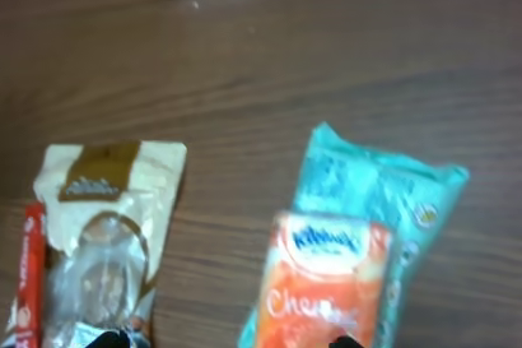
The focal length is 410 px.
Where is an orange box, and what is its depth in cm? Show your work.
Position in the image: (324, 279)
Edges: (262, 288), (376, 309)
Size in the image = sqrt((376 - 262)^2 + (309 - 288)^2) = 116 px
True size: about 5.1 cm
Depth = focal length * true size / size in the image = 410 * 5.1 / 116 = 18.0 cm
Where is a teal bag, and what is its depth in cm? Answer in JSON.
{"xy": [366, 184], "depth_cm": 20.0}
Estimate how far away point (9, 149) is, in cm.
43.6
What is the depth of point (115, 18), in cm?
41.6
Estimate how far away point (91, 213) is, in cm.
35.6
